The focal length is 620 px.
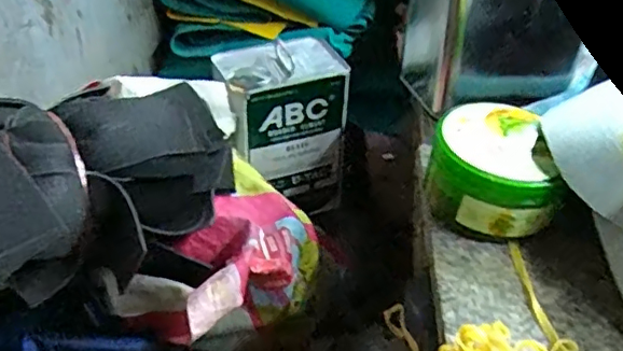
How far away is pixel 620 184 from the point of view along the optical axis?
0.395 meters

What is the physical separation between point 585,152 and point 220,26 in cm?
73.8

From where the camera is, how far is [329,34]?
0.939 metres

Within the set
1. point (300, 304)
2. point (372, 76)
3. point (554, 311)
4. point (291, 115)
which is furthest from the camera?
point (372, 76)

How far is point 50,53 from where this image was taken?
71.9 centimetres

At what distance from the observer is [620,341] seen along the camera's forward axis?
388mm

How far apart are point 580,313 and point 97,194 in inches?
15.94

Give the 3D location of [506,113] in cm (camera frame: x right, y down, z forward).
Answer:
(14.9, -4.7, 47.1)

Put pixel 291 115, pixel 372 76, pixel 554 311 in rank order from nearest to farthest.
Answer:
1. pixel 554 311
2. pixel 291 115
3. pixel 372 76

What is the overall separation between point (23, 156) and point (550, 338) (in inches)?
16.65

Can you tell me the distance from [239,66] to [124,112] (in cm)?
23.8

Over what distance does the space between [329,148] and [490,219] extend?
1.280 feet

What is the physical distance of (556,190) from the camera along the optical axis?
430 mm

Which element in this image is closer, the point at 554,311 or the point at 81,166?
the point at 554,311

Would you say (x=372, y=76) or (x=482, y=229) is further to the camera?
(x=372, y=76)

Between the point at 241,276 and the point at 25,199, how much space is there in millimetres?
186

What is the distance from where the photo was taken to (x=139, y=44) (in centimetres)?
94.6

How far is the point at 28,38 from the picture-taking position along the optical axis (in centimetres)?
68.6

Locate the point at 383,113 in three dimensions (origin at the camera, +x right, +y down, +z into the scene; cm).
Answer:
(12.7, -11.0, 109.1)

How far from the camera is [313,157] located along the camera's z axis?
0.805 meters

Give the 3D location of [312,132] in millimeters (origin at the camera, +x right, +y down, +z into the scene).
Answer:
(1, -54, 785)

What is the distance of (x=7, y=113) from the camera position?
0.573 meters
